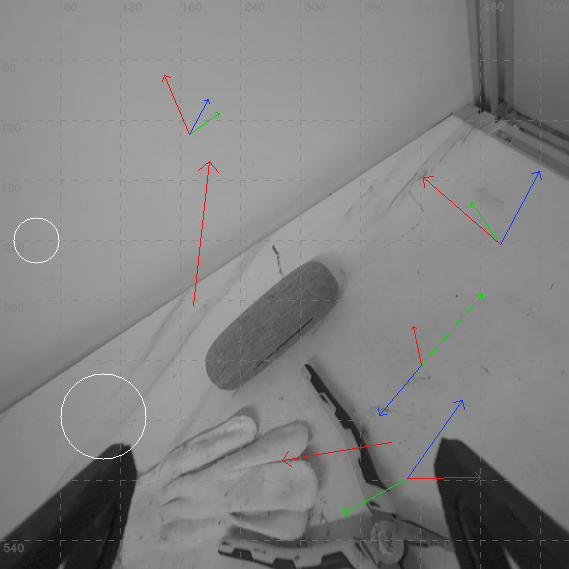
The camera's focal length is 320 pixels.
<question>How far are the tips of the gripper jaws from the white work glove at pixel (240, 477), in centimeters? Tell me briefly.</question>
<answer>Estimated at 20.2 cm.</answer>
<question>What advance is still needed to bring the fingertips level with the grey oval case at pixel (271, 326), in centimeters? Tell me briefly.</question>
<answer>Estimated 19.7 cm.</answer>
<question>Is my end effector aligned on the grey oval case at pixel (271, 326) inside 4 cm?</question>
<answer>no</answer>
